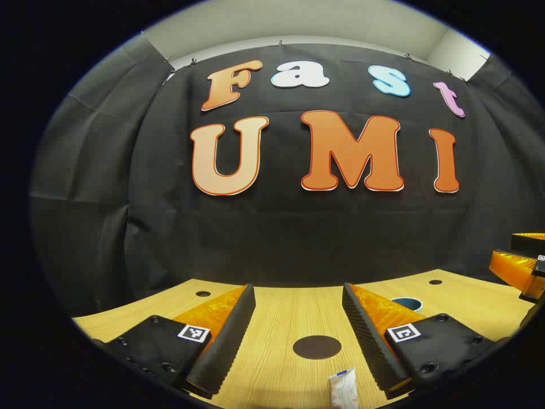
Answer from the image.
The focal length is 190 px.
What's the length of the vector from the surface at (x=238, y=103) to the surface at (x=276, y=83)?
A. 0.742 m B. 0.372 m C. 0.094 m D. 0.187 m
D
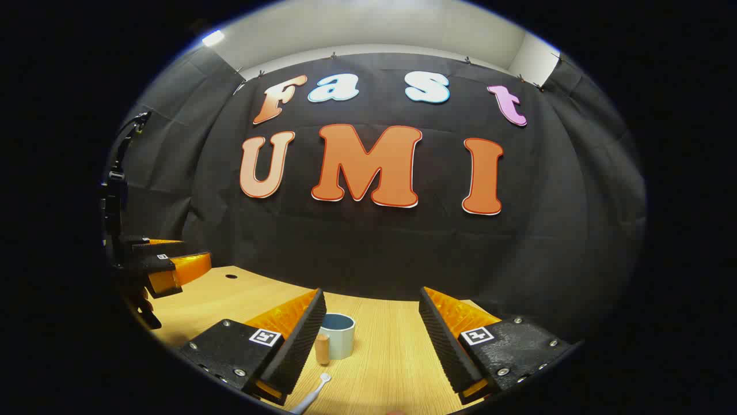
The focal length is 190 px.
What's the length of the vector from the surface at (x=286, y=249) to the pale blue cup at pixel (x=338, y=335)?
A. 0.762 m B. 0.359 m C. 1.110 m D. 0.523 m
D
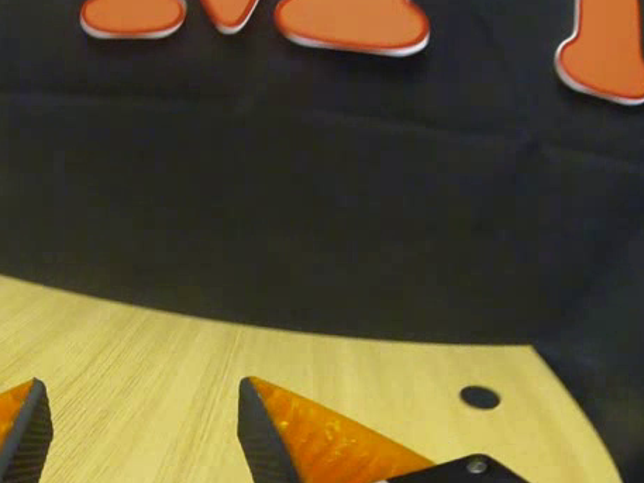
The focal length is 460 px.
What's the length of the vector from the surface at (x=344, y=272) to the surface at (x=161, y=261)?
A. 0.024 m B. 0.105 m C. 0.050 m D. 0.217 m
D
